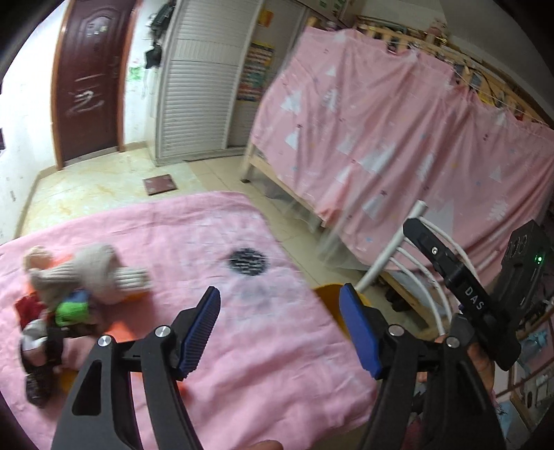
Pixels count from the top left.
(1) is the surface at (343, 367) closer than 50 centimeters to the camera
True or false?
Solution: true
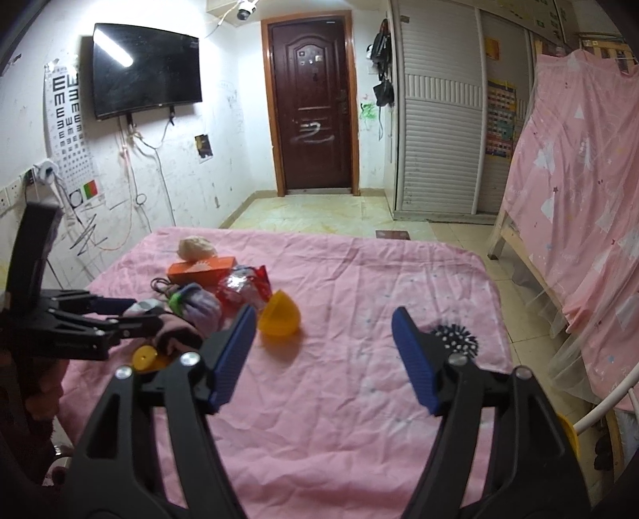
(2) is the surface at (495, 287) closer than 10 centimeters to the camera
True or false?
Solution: false
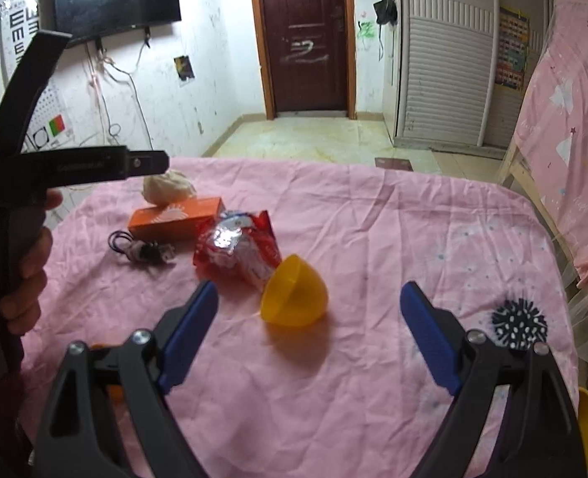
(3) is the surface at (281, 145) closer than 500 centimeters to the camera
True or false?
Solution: true
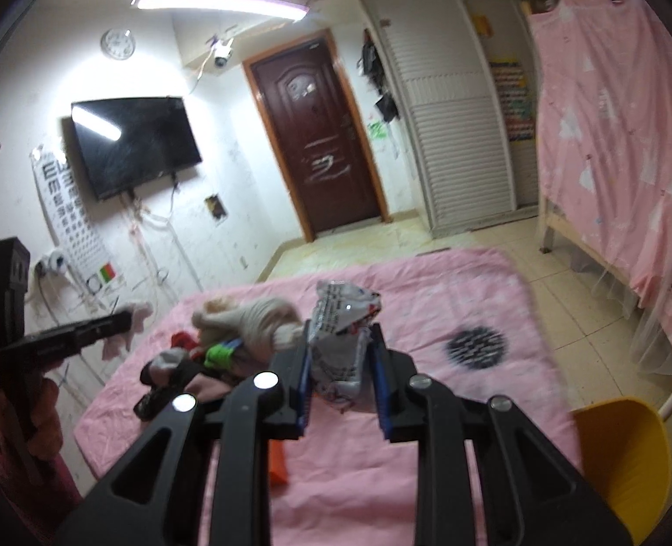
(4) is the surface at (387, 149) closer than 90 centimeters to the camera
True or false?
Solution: false
